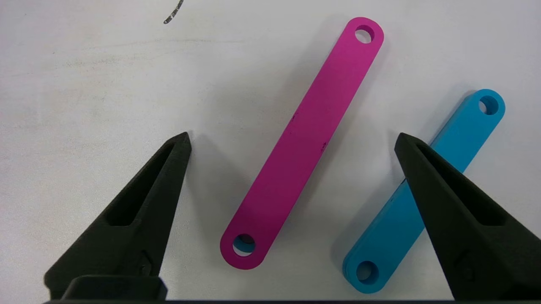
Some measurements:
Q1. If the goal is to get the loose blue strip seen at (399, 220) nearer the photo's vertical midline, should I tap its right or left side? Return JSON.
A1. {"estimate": "right"}

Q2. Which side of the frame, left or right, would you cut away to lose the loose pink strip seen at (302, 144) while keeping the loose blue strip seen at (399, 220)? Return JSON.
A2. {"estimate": "left"}

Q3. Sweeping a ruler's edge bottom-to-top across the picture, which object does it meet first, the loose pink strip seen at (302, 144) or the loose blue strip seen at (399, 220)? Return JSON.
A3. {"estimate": "the loose blue strip"}

